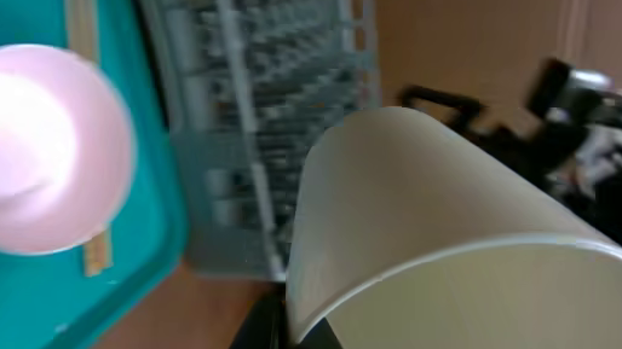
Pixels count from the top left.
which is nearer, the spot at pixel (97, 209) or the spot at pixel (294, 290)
the spot at pixel (294, 290)
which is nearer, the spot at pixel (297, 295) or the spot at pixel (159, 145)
the spot at pixel (297, 295)
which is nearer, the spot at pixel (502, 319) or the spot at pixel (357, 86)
the spot at pixel (502, 319)
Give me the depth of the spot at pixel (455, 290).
13.0 centimetres
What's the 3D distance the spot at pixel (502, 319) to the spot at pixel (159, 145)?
30.5 centimetres
